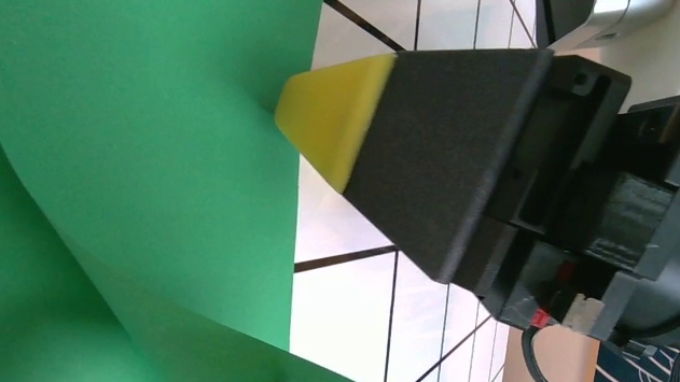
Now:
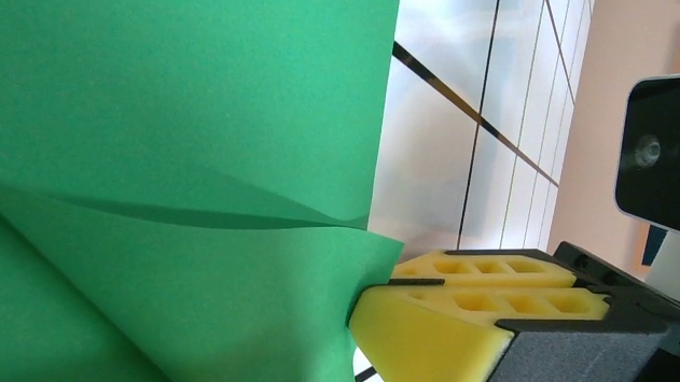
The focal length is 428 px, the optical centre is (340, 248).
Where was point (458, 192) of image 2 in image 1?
hidden
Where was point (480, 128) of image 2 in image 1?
hidden
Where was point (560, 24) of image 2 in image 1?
out of view
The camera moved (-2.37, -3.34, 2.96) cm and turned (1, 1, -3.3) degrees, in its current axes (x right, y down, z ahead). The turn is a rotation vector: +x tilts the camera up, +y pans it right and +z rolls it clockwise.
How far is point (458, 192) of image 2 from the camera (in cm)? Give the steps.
Same point in image 1: hidden, so can't triangulate
Depth by eye ≈ 19.0 cm
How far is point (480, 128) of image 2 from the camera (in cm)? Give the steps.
Same point in image 1: hidden, so can't triangulate
Depth by eye ≈ 20.0 cm
